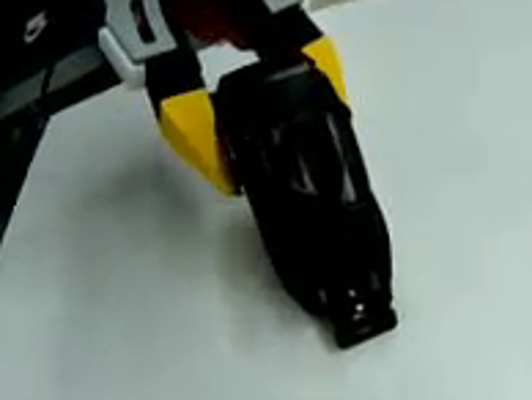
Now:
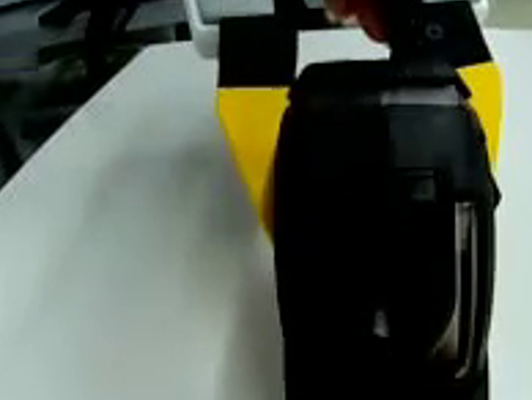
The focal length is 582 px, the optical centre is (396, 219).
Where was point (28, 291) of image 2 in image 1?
[60, 307]
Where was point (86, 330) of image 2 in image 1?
[117, 309]
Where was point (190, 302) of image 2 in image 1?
[182, 263]
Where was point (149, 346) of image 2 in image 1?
[167, 298]
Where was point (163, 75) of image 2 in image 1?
[82, 128]
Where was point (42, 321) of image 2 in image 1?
[82, 319]
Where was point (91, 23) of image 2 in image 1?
out of view
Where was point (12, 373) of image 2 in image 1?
[77, 357]
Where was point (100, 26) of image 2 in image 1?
out of view
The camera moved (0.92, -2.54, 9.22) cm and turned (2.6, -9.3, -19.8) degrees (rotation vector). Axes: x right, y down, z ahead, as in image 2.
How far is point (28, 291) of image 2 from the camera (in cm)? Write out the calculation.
Match in image 1: (60, 307)
Lens distortion: too large to triangulate
Depth ≈ 20.1 cm
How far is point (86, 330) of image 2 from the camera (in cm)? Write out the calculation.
Match in image 1: (117, 309)
Lens distortion: too large to triangulate
Depth ≈ 18.5 cm
